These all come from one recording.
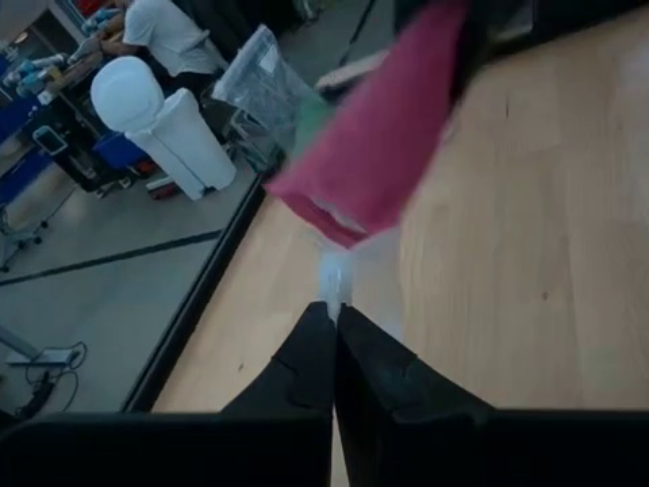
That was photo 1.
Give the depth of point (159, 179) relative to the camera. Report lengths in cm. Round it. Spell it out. three hundred five centimetres
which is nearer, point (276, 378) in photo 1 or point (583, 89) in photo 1 point (276, 378) in photo 1
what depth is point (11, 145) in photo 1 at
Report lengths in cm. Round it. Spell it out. four hundred ten centimetres
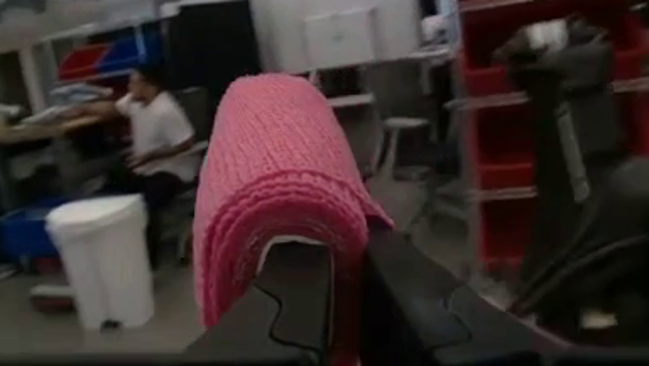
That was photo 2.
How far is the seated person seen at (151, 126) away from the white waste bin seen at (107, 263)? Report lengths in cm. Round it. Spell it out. seventy-nine centimetres
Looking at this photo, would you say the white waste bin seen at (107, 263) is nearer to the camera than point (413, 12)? yes
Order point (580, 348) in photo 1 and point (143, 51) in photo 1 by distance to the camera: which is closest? point (580, 348) in photo 1
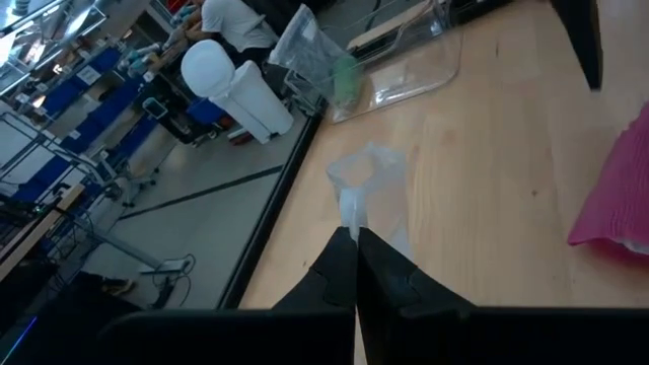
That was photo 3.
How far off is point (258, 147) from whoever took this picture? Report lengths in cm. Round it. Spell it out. two hundred eighty-nine centimetres
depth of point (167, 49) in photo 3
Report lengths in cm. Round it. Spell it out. three hundred twenty-three centimetres
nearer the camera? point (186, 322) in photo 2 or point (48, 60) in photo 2 point (186, 322) in photo 2
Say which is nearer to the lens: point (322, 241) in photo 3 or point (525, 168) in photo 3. point (525, 168) in photo 3
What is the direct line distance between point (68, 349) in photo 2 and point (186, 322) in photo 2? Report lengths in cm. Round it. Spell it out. fifty-six centimetres
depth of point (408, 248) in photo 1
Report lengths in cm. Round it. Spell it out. thirty-eight centimetres
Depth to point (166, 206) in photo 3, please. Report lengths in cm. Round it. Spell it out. three hundred forty-three centimetres
